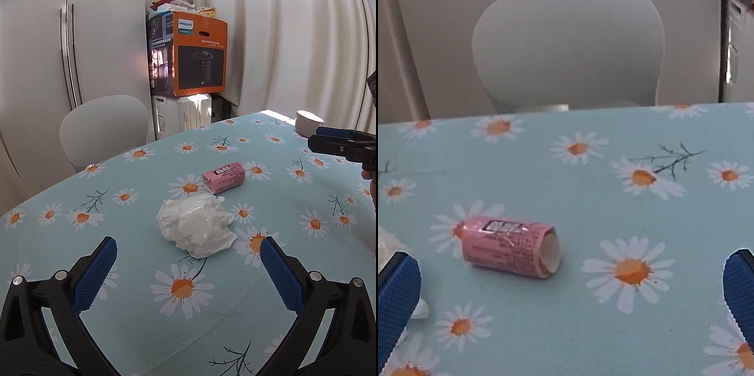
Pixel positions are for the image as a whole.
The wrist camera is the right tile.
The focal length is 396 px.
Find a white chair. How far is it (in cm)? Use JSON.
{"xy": [569, 53], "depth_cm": 78.7}
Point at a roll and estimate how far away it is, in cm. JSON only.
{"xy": [509, 242], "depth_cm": 24.9}
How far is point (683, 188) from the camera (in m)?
0.31
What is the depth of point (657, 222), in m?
0.29
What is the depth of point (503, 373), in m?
0.20
